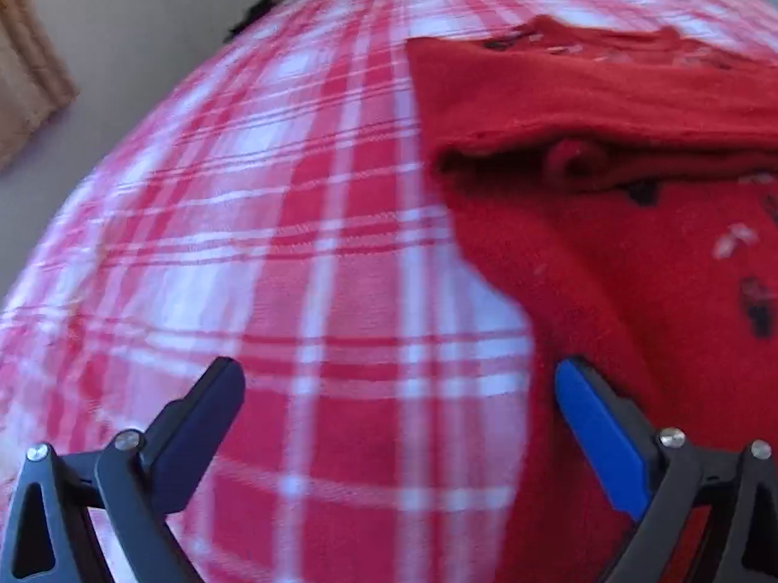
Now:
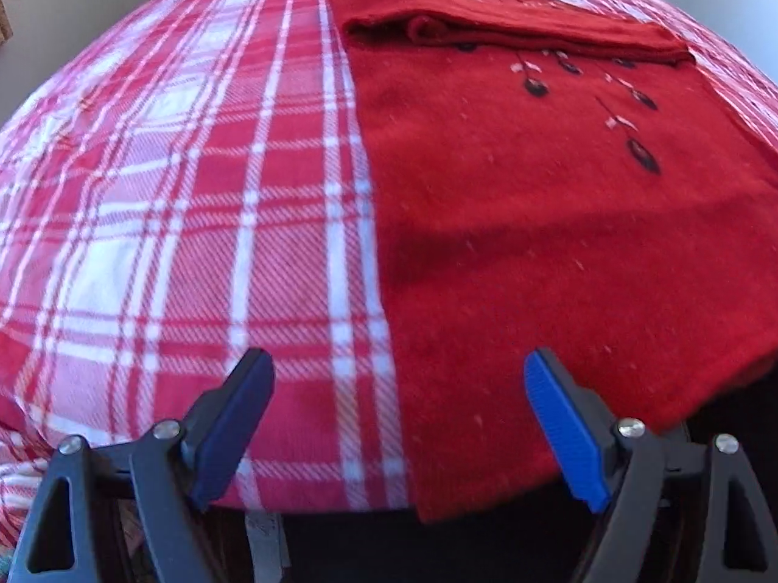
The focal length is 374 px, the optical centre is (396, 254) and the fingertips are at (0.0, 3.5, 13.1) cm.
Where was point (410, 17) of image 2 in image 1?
[548, 142]
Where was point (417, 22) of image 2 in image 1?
[562, 154]
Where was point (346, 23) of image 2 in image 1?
[438, 150]
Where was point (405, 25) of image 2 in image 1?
[539, 157]
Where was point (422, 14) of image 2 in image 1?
[569, 135]
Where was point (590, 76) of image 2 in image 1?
out of view
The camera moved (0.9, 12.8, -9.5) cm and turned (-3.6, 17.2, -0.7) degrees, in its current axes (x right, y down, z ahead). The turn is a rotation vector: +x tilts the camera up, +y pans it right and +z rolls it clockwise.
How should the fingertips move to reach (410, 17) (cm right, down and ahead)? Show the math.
Match in image 1: (548, 142)
Lens distortion: too large to triangulate
Estimated depth ≈ 24.9 cm
Right of the camera ≈ 1.1 cm
Down from the camera ≈ -18.5 cm
Offset = (right, down, depth) - fingertips = (1.1, -18.5, 24.9) - (0.0, 3.5, 13.1) = (1.1, -22.0, 11.8) cm
Between the fingers? no
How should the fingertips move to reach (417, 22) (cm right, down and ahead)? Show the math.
Match in image 1: (562, 154)
Lens distortion: too large to triangulate
Estimated depth ≈ 24.7 cm
Right of the camera ≈ 1.6 cm
Down from the camera ≈ -17.8 cm
Offset = (right, down, depth) - fingertips = (1.6, -17.8, 24.7) - (0.0, 3.5, 13.1) = (1.6, -21.3, 11.6) cm
Between the fingers? no
